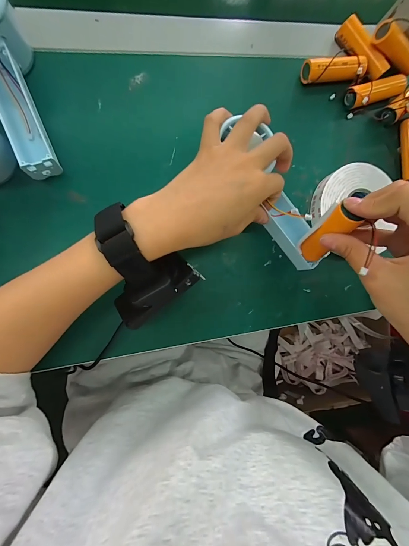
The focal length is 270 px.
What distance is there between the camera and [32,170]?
0.221 meters

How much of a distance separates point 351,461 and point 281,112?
1.191 feet

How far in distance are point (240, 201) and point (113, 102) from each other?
7.16 inches

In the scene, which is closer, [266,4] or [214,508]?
[214,508]

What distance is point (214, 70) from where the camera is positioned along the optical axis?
11.37 inches

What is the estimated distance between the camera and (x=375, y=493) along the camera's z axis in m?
0.215

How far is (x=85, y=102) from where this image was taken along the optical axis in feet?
0.848

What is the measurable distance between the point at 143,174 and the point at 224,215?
12.1 cm

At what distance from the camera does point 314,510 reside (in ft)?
0.589

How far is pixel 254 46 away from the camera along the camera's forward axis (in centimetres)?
29.1

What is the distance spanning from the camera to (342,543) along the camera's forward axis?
0.546ft

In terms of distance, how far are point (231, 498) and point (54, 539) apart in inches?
4.34

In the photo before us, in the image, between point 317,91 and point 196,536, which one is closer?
point 196,536

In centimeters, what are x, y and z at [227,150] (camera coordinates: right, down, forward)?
(1.7, -9.5, 20.5)

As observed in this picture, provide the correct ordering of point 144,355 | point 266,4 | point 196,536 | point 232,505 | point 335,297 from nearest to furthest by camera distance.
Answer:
point 196,536 < point 232,505 < point 335,297 < point 144,355 < point 266,4

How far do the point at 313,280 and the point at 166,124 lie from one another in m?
0.230

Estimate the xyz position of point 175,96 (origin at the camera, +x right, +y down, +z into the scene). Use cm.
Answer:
(-3.1, -18.6, 27.9)

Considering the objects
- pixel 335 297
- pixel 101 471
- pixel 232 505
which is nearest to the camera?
pixel 232 505

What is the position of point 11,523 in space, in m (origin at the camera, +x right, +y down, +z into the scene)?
(-0.108, 0.141, 0.149)

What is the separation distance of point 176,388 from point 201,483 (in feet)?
0.473

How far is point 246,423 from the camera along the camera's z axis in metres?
0.249

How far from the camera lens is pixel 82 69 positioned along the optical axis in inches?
10.23

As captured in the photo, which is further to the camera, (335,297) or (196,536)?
(335,297)
